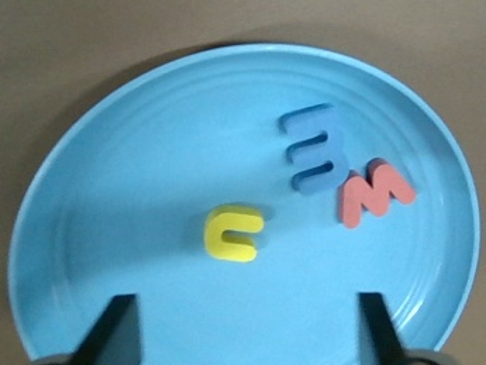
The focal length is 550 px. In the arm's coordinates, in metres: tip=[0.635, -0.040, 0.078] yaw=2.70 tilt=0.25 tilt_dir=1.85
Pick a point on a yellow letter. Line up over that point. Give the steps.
Yellow letter: at (228, 227)
Where the gripper would land: (229, 206)
Offset right in the picture ≈ -0.002 m
Offset up in the picture ≈ -0.008 m
Picture right, in the arm's axes = (cos(yaw), sin(yaw)) = (cos(2.70), sin(2.70)) = (-0.904, 0.427)
Picture up, in the arm's axes = (-sin(yaw), cos(yaw)) = (-0.427, -0.904)
Move = offset right × picture right + offset up × picture up = -0.002 × (-0.904, 0.427) + (-0.008) × (-0.427, -0.904) = (0.005, 0.006) m
Target = tip + move = (0.635, -0.040) + (0.005, 0.006) = (0.640, -0.034) m
Distance to move = √(0.005² + 0.006²) = 0.008 m
Lined up before the move (within 0.02 m)? 0.008 < 0.02, so yes
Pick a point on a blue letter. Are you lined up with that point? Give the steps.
Blue letter: at (317, 148)
Where the gripper would land: (229, 206)
Offset right in the picture ≈ 0.038 m
Offset up in the picture ≈ 0.022 m
Picture right, in the arm's axes = (cos(yaw), sin(yaw)) = (cos(2.70), sin(2.70)) = (-0.904, 0.427)
Picture up, in the arm's axes = (-sin(yaw), cos(yaw)) = (-0.427, -0.904)
Move = offset right × picture right + offset up × picture up = 0.038 × (-0.904, 0.427) + 0.022 × (-0.427, -0.904) = (-0.044, -0.004) m
Target = tip + move = (0.635, -0.040) + (-0.044, -0.004) = (0.591, -0.044) m
Distance to move = √((-0.044)² + (-0.004)²) = 0.044 m
Lined up (within 0.02 m)? 0.044 ≥ 0.02, so no
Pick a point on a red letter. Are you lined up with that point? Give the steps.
Red letter: at (374, 193)
Where the gripper would land: (229, 206)
Offset right in the picture ≈ 0.063 m
Offset up in the picture ≈ 0.000 m
Picture right, in the arm's axes = (cos(yaw), sin(yaw)) = (cos(2.70), sin(2.70)) = (-0.904, 0.427)
Picture up, in the arm's axes = (-sin(yaw), cos(yaw)) = (-0.427, -0.904)
Move = offset right × picture right + offset up × picture up = 0.063 × (-0.904, 0.427) + 0.000 × (-0.427, -0.904) = (-0.057, 0.027) m
Target = tip + move = (0.635, -0.040) + (-0.057, 0.027) = (0.578, -0.013) m
Distance to move = √((-0.057)² + 0.027²) = 0.063 m
Lined up (within 0.02 m)? 0.063 ≥ 0.02, so no
